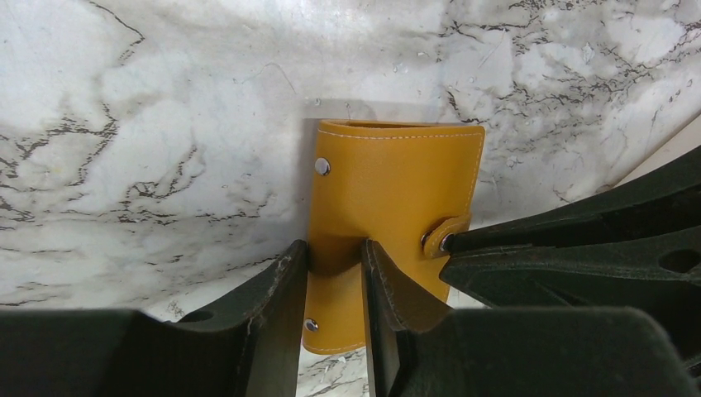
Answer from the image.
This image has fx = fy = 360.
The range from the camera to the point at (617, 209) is 13.2 cm.
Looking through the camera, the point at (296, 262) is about 11.6 cm away.
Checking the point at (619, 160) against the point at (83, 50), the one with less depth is the point at (83, 50).
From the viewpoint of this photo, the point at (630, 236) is 13.5 cm away.
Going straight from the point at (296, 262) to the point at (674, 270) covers 11.5 cm.
